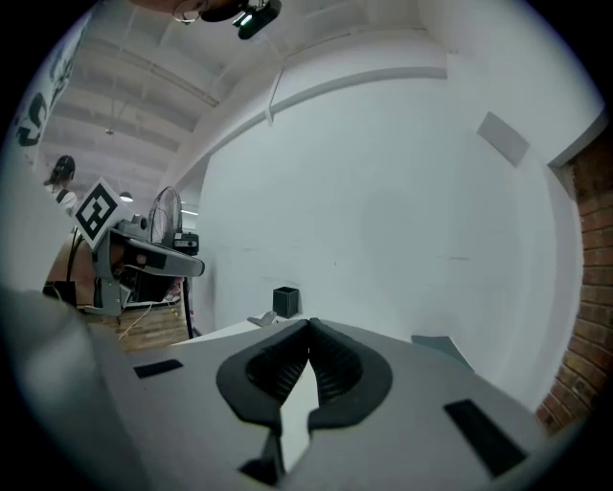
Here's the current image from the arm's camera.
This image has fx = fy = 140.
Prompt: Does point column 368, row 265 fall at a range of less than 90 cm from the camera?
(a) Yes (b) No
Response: a

